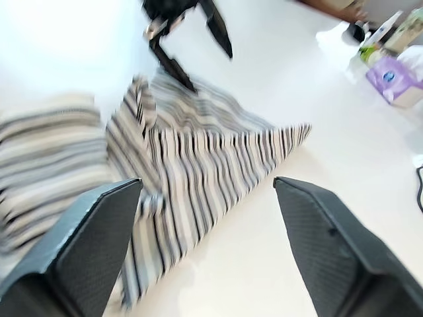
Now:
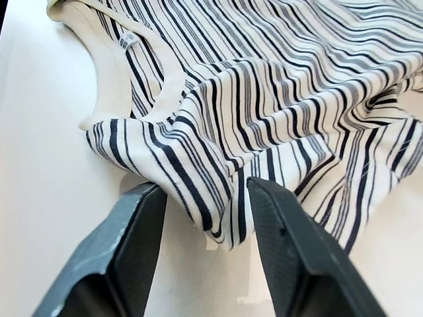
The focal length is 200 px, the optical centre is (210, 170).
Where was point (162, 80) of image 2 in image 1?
out of view
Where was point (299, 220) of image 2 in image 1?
on the gripper
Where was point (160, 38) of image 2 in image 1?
out of view
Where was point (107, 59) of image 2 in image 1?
out of view
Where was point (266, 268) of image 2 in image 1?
on the gripper
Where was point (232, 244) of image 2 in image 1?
moved
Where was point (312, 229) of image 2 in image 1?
on the gripper
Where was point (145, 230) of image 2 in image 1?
on the gripper
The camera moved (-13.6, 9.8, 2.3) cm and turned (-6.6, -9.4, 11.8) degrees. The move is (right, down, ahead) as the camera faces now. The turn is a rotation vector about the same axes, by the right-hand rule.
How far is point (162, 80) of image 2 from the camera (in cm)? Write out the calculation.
Match in image 1: out of view, so can't triangulate
Estimated depth ≈ 15.7 cm
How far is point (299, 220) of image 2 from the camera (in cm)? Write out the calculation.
Match in image 1: it moves with the camera, so can't triangulate
Estimated depth ≈ 6.3 cm
